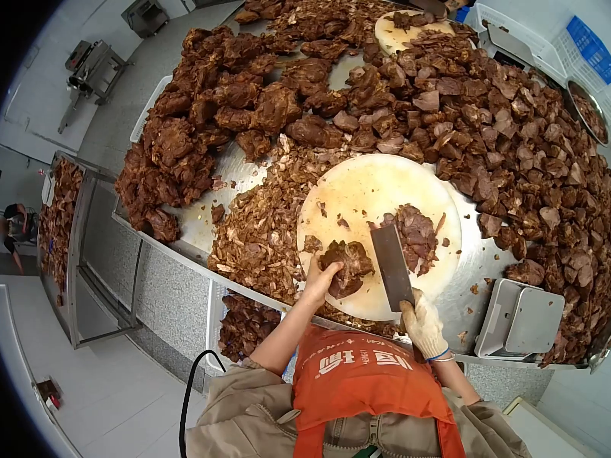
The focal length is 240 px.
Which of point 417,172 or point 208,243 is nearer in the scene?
point 417,172

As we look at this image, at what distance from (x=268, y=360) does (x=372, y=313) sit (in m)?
0.295

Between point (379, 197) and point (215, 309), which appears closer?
point (379, 197)

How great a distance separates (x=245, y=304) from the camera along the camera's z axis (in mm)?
1181

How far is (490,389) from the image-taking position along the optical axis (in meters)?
1.115

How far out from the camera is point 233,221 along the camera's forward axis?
0.642m

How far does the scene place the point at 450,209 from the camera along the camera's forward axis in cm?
54.2

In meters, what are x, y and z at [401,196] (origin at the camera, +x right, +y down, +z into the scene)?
(0.250, -0.085, 0.575)

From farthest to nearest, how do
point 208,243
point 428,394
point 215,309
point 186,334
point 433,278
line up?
point 186,334 → point 215,309 → point 208,243 → point 433,278 → point 428,394

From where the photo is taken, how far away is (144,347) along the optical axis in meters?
1.623

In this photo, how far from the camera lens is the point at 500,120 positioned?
1.314ft

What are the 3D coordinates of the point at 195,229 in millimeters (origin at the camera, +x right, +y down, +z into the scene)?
(-358, 1, 706)

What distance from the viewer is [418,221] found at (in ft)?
1.739

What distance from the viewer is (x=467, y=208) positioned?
56.9 cm

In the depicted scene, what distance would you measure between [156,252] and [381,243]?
74.58 inches

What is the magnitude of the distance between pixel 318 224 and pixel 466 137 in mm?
449

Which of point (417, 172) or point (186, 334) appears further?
point (186, 334)

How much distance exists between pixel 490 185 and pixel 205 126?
840mm

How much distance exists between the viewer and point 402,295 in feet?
1.365

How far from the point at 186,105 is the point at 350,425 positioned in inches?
30.11

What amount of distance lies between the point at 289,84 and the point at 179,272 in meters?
1.588

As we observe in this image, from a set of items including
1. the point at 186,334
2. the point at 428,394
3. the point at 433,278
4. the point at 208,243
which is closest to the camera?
the point at 428,394

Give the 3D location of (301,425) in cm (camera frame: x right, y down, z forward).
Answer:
(-1.5, 21.9, 19.7)
